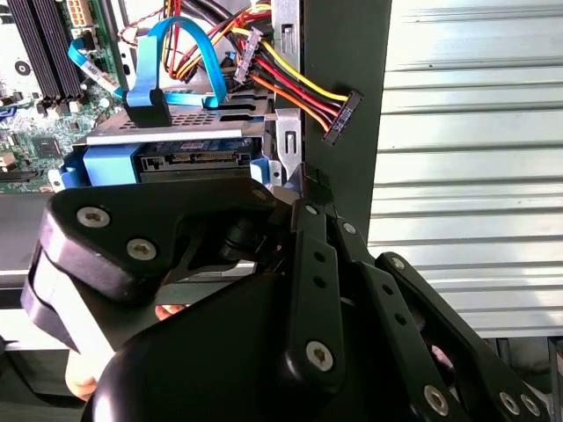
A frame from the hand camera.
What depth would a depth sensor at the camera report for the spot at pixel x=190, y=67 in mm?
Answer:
About 247 mm
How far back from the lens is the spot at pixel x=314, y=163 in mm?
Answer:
About 175 mm
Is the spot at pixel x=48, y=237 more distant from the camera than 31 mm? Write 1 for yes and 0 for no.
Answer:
1
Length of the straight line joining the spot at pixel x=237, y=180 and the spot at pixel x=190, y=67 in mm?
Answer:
About 168 mm
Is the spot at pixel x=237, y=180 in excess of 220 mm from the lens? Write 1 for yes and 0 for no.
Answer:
0
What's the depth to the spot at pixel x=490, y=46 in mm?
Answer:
About 304 mm
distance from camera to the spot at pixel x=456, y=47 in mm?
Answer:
About 305 mm
